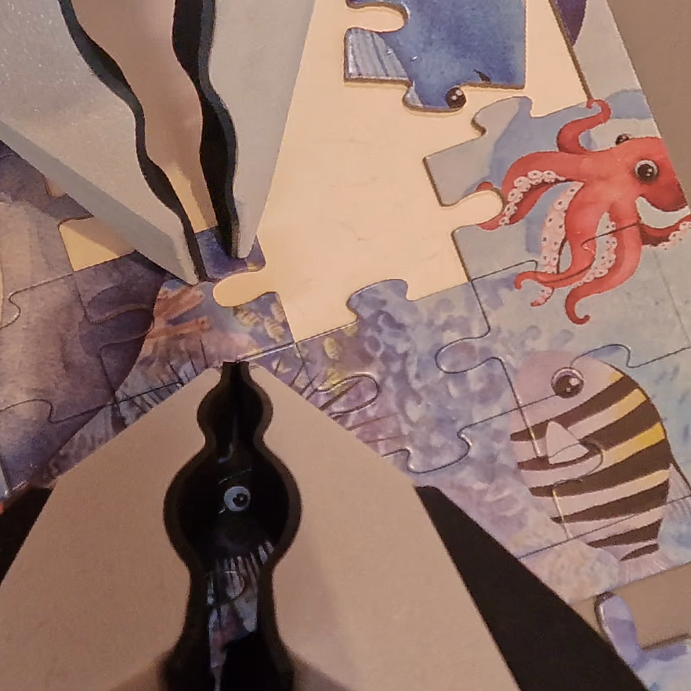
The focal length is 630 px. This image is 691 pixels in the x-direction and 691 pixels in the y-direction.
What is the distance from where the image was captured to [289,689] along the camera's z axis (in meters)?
0.066

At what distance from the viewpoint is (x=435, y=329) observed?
16.7 cm

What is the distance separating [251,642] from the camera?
0.142 m

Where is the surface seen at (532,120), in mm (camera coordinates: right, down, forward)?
(45, -56, 183)

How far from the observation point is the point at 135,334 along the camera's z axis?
5.97 inches

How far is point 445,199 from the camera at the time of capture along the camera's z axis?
0.175 m

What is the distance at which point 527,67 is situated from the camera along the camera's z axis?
18.7 cm

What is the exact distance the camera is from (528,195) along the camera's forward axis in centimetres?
17.9

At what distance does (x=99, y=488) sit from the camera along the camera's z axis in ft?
0.286

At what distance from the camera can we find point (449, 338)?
0.550ft
